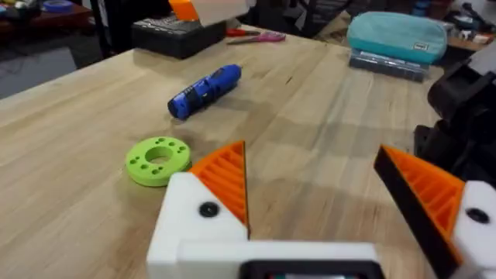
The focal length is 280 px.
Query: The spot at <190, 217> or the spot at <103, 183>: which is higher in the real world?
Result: spot at <190, 217>
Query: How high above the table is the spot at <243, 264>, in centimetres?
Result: 20.4
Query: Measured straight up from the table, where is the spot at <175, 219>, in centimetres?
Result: 19.4
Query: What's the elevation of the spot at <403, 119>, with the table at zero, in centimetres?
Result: 0.0
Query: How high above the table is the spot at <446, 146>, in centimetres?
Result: 5.8
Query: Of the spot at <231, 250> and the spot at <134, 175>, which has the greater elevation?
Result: spot at <231, 250>
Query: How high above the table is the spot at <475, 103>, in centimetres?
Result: 14.1
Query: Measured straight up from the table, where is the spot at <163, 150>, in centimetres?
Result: 1.5
